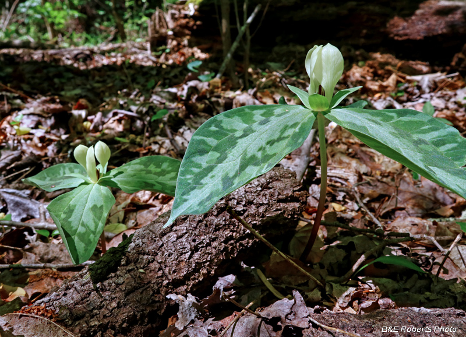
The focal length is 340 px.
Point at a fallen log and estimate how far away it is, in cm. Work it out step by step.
Location: (173, 260)
Edges: (61, 323), (301, 188)
Apparent size = sqrt((301 - 61)^2 + (323 - 188)^2) = 275 px
Real size ≈ 25.8 cm
Depth = focal length * real size / apparent size = 340 * 25.8 / 275 = 31.9 cm
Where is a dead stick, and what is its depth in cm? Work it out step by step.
Location: (271, 245)
Edges: (226, 208), (323, 286)
Apparent size = sqrt((323 - 226)^2 + (286 - 208)^2) = 124 px
Real size ≈ 10.9 cm
Depth = focal length * real size / apparent size = 340 * 10.9 / 124 = 29.9 cm
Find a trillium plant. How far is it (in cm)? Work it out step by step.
Location: (96, 192)
Edges: (51, 216), (169, 157)
Apparent size = sqrt((169 - 51)^2 + (216 - 157)^2) = 132 px
Real size ≈ 13.2 cm
Depth = focal length * real size / apparent size = 340 * 13.2 / 132 = 34.0 cm
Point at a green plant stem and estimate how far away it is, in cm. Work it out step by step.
Location: (322, 187)
Edges: (304, 260), (322, 115)
Apparent size = sqrt((322 - 304)^2 + (260 - 115)^2) = 146 px
Real size ≈ 13.6 cm
Depth = focal length * real size / apparent size = 340 * 13.6 / 146 = 31.7 cm
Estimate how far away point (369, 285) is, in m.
0.340
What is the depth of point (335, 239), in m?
0.390
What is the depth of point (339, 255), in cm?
37.0
